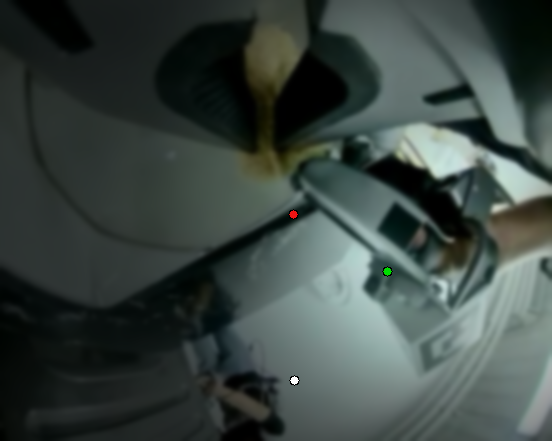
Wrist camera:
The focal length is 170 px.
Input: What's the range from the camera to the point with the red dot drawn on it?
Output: 18.0 cm
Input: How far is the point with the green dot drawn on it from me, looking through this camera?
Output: 12.5 cm
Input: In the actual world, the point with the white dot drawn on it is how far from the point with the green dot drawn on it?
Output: 209.6 cm
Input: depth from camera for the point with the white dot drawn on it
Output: 141.0 cm
